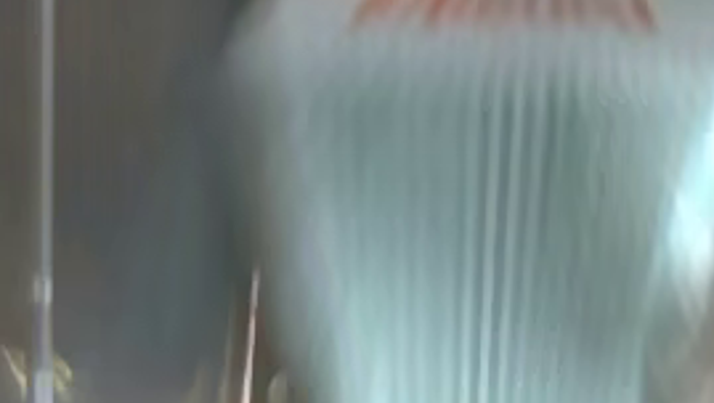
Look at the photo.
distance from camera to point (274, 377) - 7.2 in.
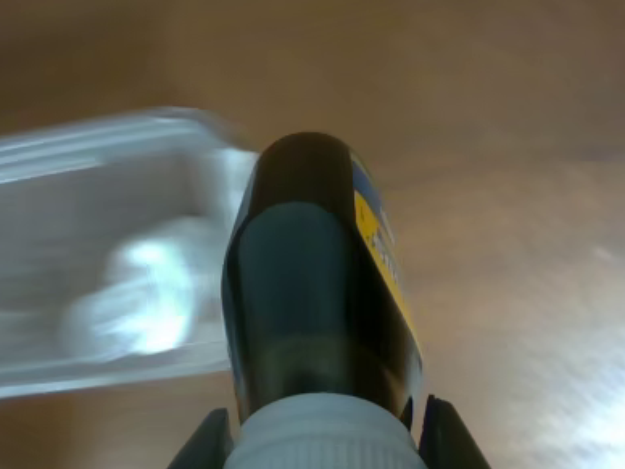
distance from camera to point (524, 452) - 12.1 in.
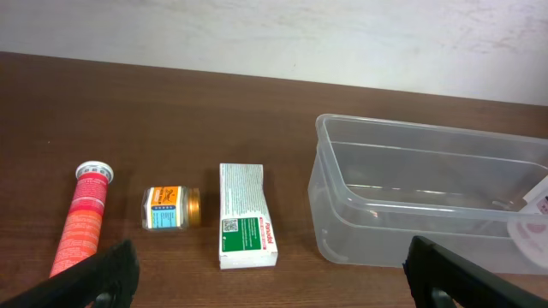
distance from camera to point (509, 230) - 9.2 in.
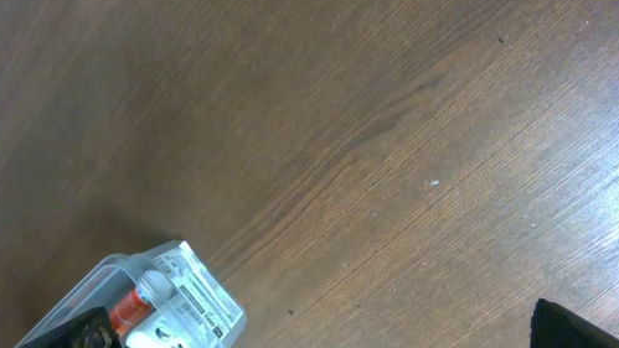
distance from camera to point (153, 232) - 16.3 in.
